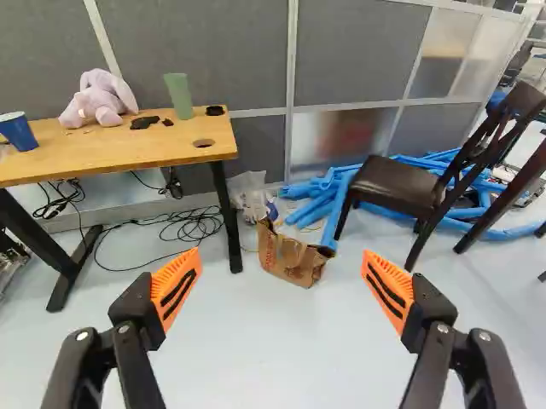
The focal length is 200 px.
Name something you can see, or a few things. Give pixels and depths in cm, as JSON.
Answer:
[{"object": "table leg", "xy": [228, 217], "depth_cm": 109.5}, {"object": "floor", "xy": [257, 342], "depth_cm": 86.1}]

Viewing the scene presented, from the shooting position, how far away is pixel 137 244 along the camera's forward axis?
1241 millimetres

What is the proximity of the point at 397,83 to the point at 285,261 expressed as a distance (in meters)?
1.349

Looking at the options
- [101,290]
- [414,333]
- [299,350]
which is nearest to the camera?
[414,333]

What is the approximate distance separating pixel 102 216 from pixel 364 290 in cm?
167.6

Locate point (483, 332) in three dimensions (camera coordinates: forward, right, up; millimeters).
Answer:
(100, 103, -62)

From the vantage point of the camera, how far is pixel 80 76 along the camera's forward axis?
0.894 m

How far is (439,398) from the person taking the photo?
0.076 meters

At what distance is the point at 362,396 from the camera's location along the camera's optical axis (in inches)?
28.78

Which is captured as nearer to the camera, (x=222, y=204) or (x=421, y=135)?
(x=222, y=204)

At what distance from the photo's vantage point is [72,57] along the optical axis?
2.769ft

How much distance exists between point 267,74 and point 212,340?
1.330 metres

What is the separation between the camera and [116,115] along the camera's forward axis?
0.820 metres

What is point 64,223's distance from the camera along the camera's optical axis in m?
1.280

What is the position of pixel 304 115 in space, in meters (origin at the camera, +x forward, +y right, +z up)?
(1.289, 0.152, 0.616)

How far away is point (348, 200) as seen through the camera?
1.071 metres

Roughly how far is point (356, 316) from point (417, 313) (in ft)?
3.215

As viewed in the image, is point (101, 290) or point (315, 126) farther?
point (315, 126)
